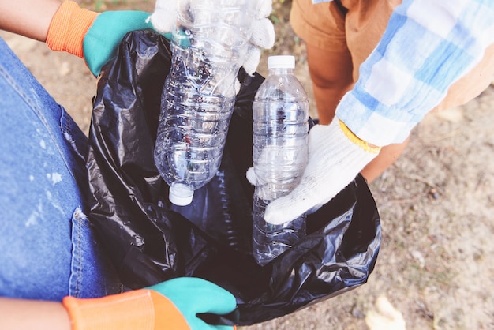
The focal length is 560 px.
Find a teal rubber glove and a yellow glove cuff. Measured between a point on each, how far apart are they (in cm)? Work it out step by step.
Teal rubber glove: at (111, 35), depth ≈ 64.8 cm
Yellow glove cuff: at (358, 140), depth ≈ 59.2 cm
Gap across the image ≈ 30.3 cm
Depth gap = 64.8 − 59.2 = 5.6 cm
Distance = √(gap across the image² + depth gap²) = √(30.3² + 5.6²) = 30.8 cm
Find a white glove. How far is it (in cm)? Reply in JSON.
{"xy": [323, 170], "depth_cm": 61.3}
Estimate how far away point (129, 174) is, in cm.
65.8
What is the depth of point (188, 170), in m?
0.75
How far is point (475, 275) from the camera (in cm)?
94.6
